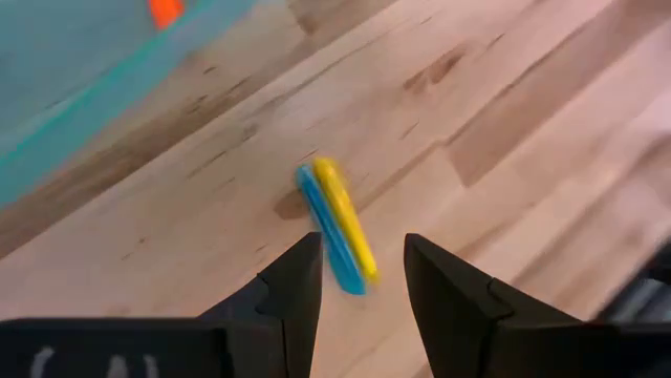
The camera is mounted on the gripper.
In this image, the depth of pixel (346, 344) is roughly 22.3 cm.
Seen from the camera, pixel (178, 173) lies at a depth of 17.9 cm.
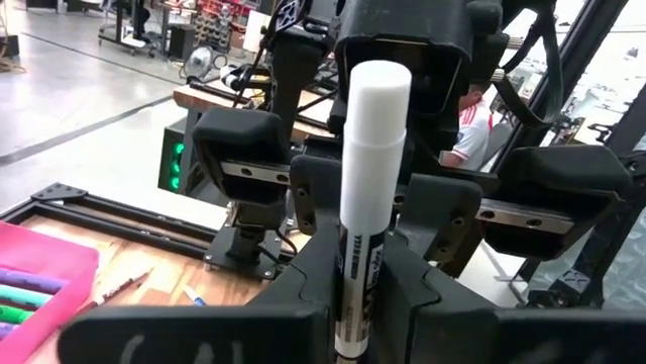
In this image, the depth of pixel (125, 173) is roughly 214.8 cm.
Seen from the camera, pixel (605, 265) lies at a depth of 56.9 cm.
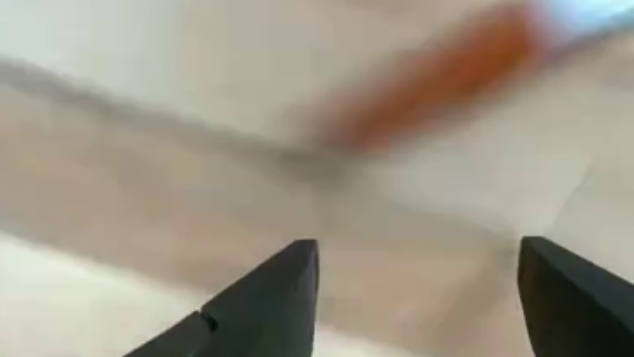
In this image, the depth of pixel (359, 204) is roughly 11.3 cm.
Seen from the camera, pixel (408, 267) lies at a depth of 12.0 cm.
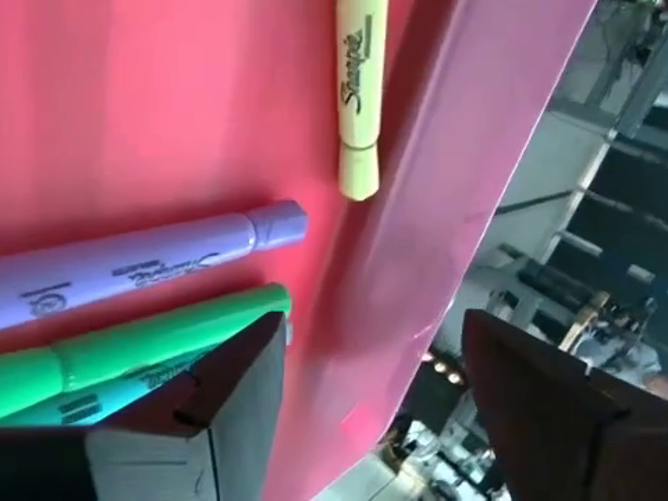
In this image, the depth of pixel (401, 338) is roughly 22.7 cm.
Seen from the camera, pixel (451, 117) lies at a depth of 18.9 cm.
